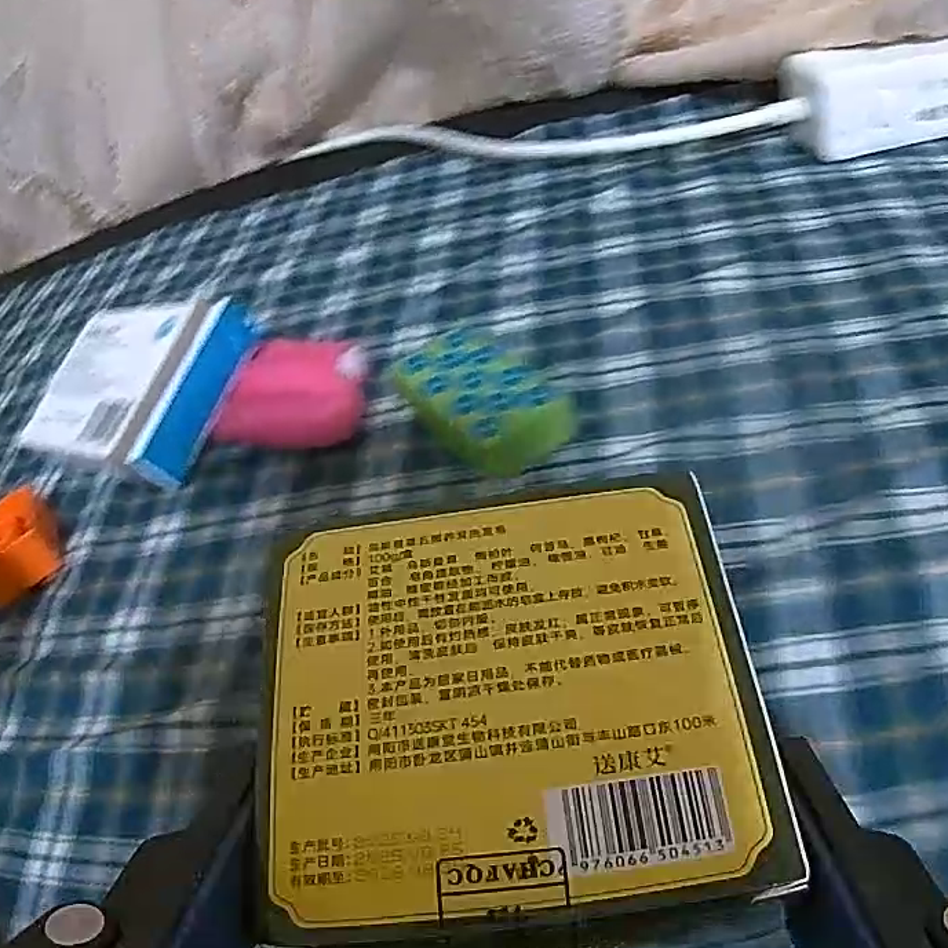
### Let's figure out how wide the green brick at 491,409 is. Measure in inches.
It's about 1.4 in across.

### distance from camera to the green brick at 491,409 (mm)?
It's 243 mm away.

